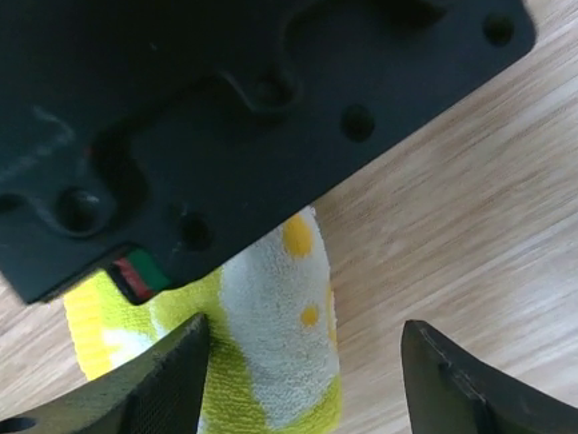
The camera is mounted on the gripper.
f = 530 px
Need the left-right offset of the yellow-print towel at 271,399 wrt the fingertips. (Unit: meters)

left by 0.011

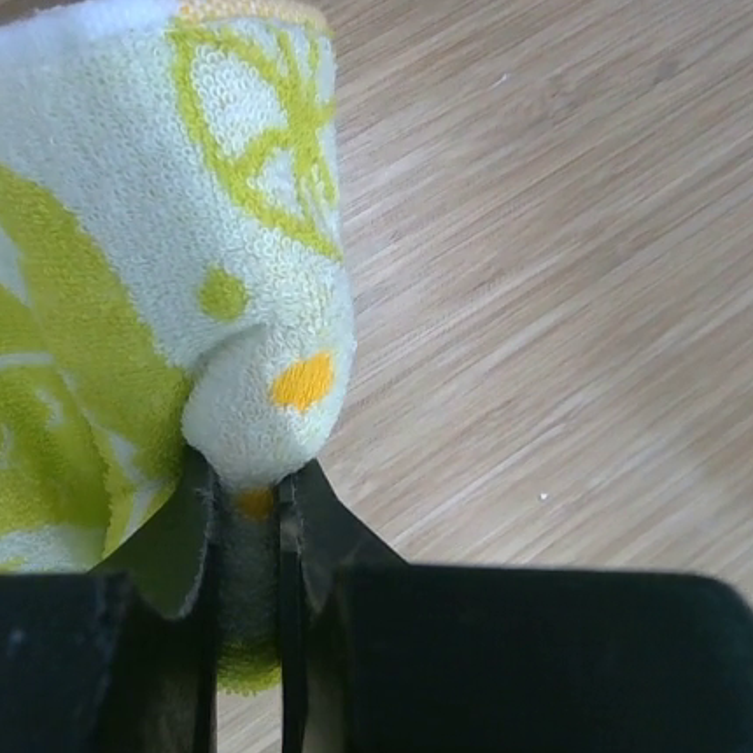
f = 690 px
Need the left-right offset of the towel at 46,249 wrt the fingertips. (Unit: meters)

left by 0.034

